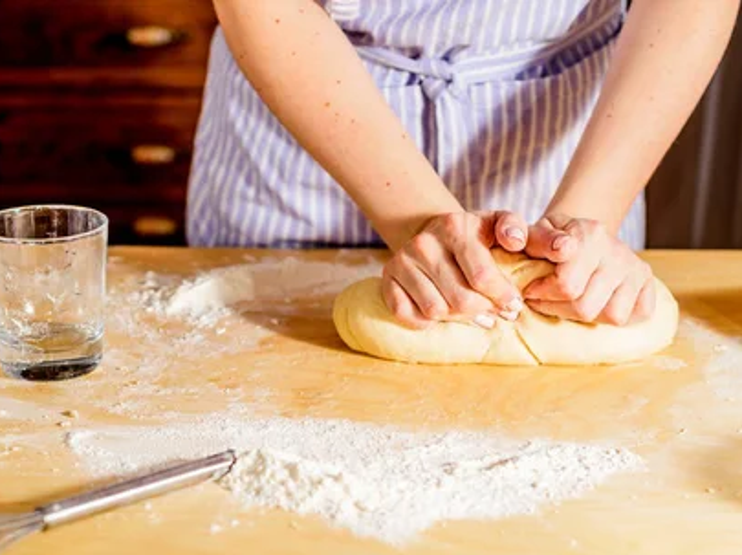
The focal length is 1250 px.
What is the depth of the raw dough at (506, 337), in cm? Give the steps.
Opposite edges: (333, 303), (679, 312)
Real size: about 28.3 cm
Size in the image = sqrt((679 - 333)^2 + (312 - 303)^2) = 346 px
Distance = focal length * real size / size in the image = 1250 * 28.3 / 346 = 102.2 cm
